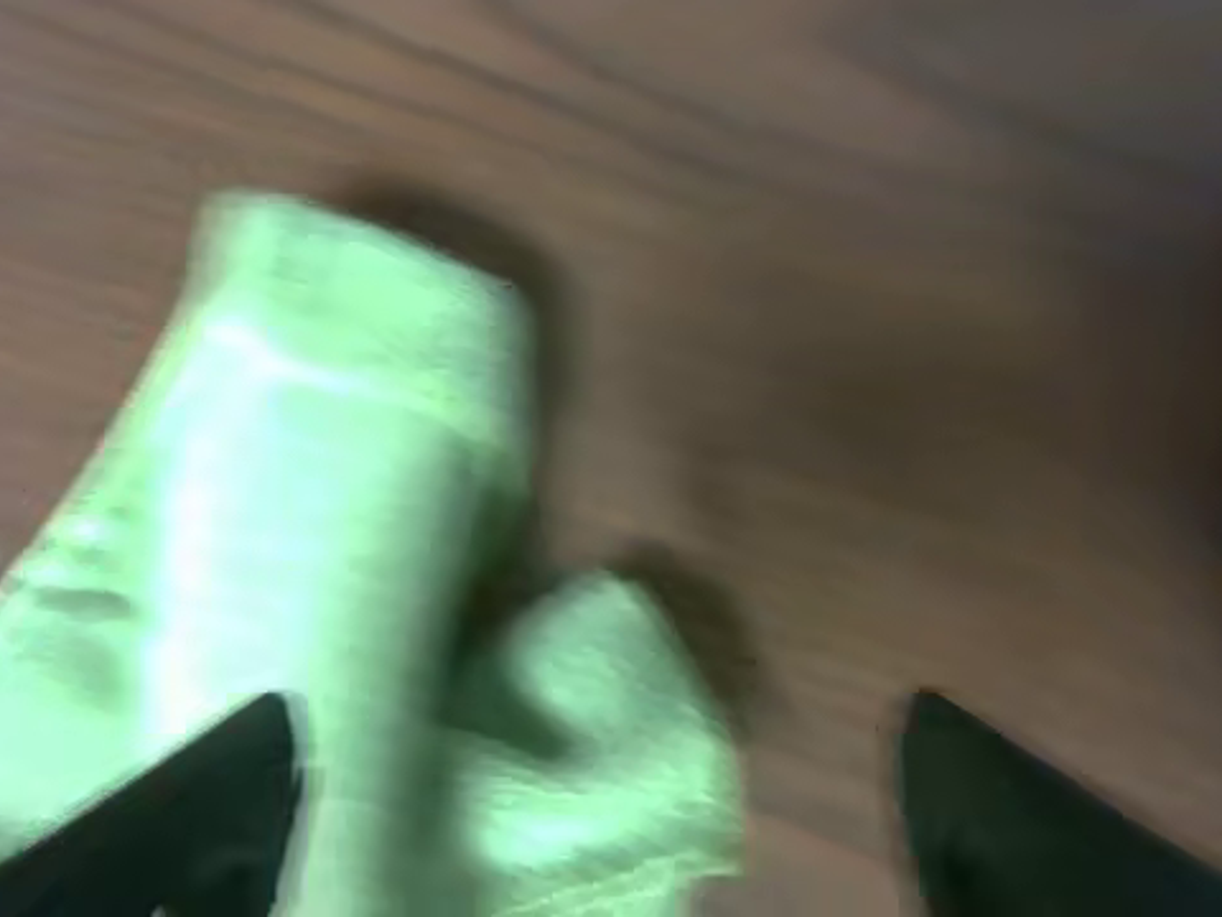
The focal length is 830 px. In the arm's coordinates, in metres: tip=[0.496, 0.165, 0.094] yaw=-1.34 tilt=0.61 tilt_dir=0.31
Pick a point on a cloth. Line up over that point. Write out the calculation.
Cloth: pixel (278, 526)
Going straight down, the gripper lands at: (606, 690)
Error right in the picture ≈ -0.067 m
Error up in the picture ≈ 0.033 m
Picture right, in the arm's axes = (cos(yaw), sin(yaw)) = (cos(-1.34), sin(-1.34)) = (0.229, -0.973)
Picture up, in the arm's axes = (-sin(yaw), cos(yaw)) = (0.973, 0.229)
Move = error right · picture right + error up · picture up = -0.067 · (0.229, -0.973) + 0.033 · (0.973, 0.229) = (0.017, 0.073) m
Goal = tip + move = (0.496, 0.165) + (0.017, 0.073) = (0.513, 0.238) m
Length of the move = √(0.017² + 0.073²) = 0.075 m
Lined up before the move (within 0.02 m)? 0.075 ≥ 0.02, so no
